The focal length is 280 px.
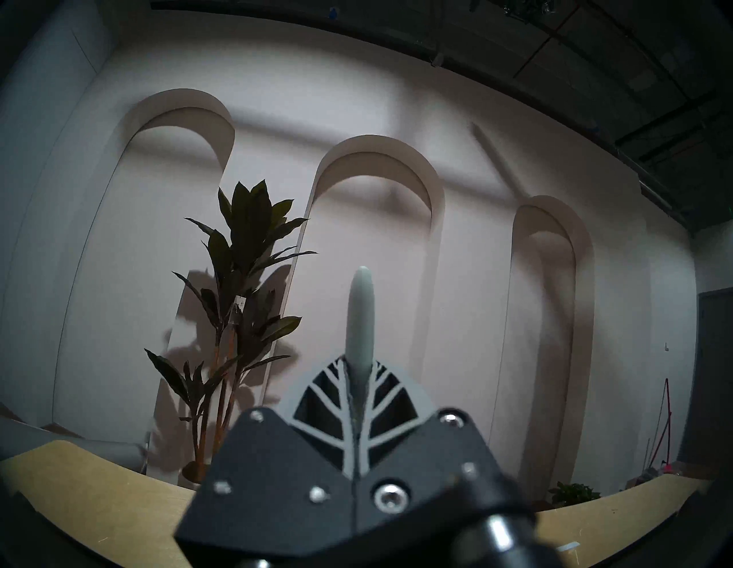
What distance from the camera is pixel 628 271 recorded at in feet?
6.390

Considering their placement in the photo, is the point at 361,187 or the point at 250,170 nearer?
the point at 250,170

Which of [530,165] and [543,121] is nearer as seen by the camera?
[530,165]

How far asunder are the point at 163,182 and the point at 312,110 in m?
1.025

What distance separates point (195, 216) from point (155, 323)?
2.152 feet

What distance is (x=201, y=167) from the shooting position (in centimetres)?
162.7

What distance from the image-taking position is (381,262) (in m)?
1.757

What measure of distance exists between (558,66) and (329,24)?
10.999 ft

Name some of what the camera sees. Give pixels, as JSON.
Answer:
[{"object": "knife", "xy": [359, 313]}]

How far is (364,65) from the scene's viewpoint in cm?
176.9

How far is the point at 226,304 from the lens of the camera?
118.1 cm

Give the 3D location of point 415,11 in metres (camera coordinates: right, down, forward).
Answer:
(0.656, -3.204, 2.755)

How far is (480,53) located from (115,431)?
5.131 m

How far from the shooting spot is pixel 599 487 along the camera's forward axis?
1.583m

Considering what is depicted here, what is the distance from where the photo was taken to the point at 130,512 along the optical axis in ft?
0.661

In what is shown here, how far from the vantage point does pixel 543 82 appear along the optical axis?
3306 millimetres

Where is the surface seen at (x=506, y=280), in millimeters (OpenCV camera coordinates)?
(912, -7, 1681)

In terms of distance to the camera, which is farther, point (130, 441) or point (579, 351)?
point (579, 351)
